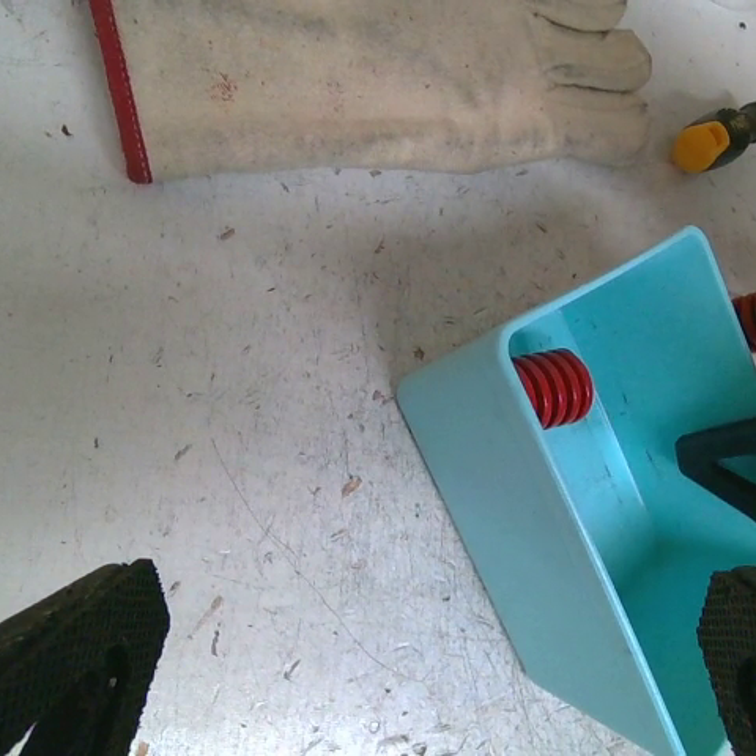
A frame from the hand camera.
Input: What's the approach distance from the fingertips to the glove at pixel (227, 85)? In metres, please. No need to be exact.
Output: 0.14 m.
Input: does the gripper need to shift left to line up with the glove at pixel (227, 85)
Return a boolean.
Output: true
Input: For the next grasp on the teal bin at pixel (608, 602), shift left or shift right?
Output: My answer: right.
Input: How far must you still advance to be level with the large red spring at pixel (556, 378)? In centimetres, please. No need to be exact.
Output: 13 cm.
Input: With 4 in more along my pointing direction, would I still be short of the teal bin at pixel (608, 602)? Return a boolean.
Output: false
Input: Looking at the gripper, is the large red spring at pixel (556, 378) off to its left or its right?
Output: Right!
